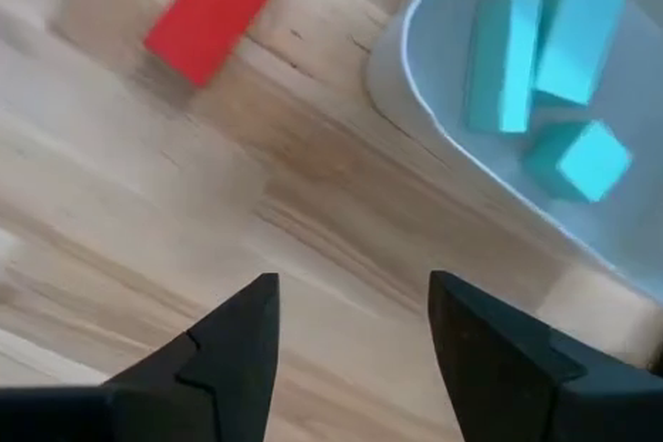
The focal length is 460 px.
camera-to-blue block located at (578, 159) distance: 8.4 inches
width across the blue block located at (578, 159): 1.7 inches
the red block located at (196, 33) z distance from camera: 7.7 inches
